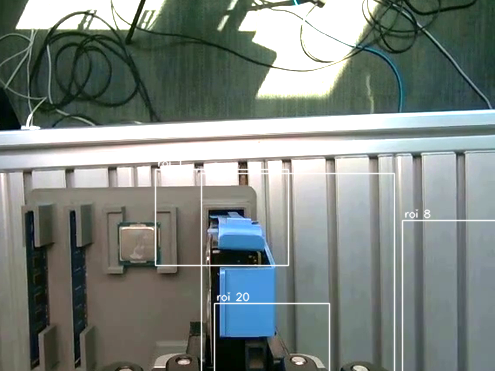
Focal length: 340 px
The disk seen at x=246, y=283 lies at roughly 11.6 centimetres from the camera.
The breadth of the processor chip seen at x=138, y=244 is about 3.6 centimetres.
